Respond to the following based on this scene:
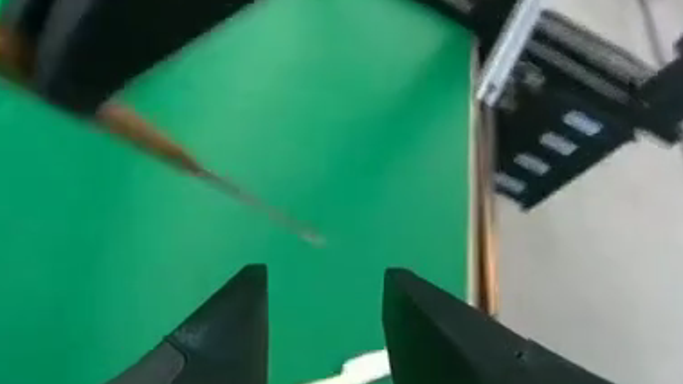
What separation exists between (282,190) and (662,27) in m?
3.257

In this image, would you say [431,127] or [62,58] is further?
[431,127]

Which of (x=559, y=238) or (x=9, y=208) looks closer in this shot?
(x=9, y=208)

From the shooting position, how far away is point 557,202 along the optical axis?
184.9 cm

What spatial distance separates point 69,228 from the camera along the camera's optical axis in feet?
0.996

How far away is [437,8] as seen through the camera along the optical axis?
0.627 m

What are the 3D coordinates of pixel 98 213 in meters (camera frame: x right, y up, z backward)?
(-0.137, -0.012, -0.316)

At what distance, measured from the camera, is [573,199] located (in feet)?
6.242

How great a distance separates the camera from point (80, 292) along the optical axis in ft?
0.946

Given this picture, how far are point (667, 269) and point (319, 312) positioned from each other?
1882 millimetres

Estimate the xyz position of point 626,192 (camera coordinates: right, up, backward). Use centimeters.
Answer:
(94.3, 0.0, -206.7)

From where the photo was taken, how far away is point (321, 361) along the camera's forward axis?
1.104 ft

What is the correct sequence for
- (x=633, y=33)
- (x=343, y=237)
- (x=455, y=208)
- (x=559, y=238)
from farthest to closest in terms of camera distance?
(x=633, y=33)
(x=559, y=238)
(x=455, y=208)
(x=343, y=237)

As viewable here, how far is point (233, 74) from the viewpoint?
1.407ft

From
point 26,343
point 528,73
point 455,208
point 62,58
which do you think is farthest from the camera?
point 528,73

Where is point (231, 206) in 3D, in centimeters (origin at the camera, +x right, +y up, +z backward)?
(-7.0, -0.9, -36.4)

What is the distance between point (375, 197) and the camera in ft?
1.412

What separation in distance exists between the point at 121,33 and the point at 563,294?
1.699 meters

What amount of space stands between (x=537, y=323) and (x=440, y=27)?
3.662 feet

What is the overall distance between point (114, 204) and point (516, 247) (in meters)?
1.461

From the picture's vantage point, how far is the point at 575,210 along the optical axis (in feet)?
6.159

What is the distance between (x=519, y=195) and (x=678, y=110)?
19.7cm

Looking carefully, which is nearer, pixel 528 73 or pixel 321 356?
pixel 321 356
